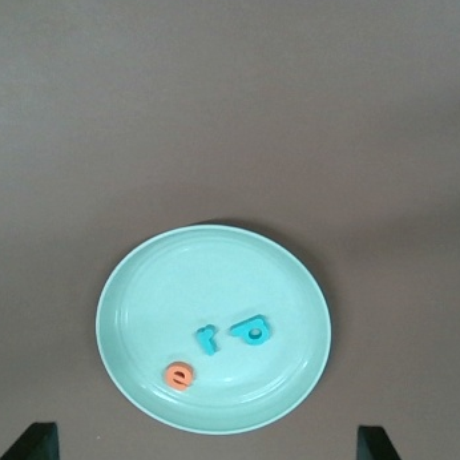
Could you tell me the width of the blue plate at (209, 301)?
0.197 metres
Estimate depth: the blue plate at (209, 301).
0.445 metres
